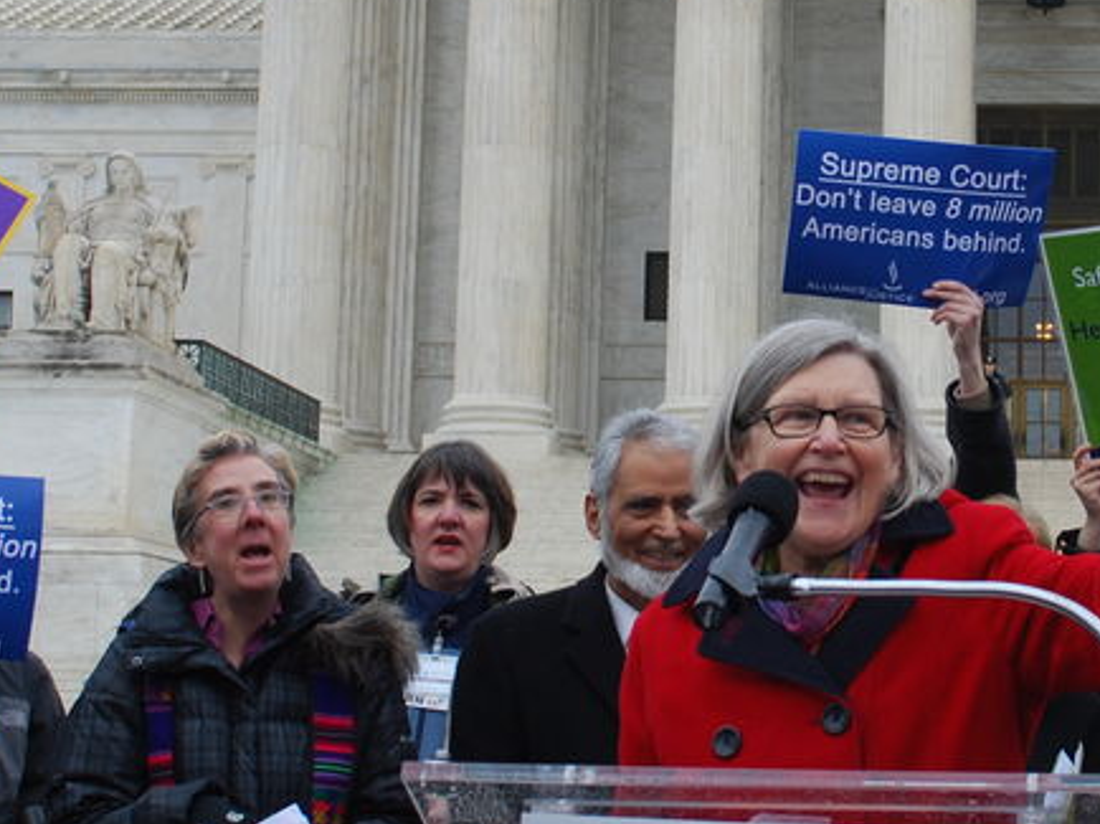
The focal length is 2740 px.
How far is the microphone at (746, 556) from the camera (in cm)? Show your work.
Edges: (769, 472), (717, 625)
Real size across the line of sight ≈ 26.6 cm
Size in the image = √((769 - 717)² + (625 - 472)²) = 162 px
Depth = focal length × real size / size in the image = 2740 × 26.6 / 162 = 449.9 cm
